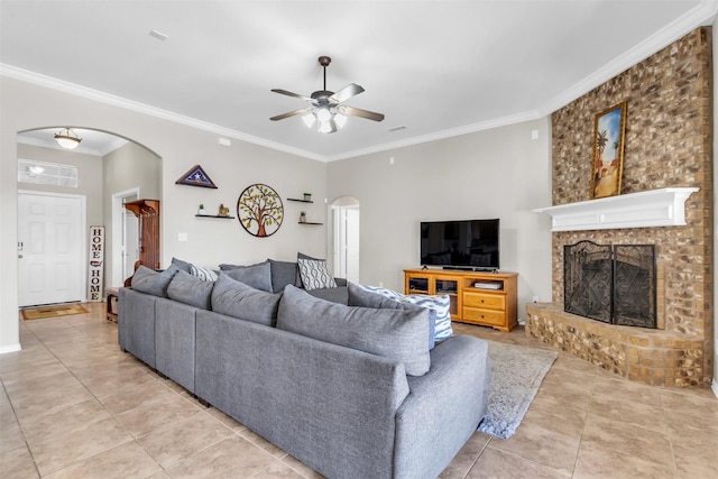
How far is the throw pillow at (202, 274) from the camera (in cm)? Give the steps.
Opposite edges: (190, 270), (217, 277)
Real span ~ 29.9 cm
Apparent span = sqrt((217 - 190)**2 + (277 - 270)**2) = 28 px
Focal length ~ 340 px
Depth = focal length * real span / apparent span = 340 * 29.9 / 28 = 363.1 cm
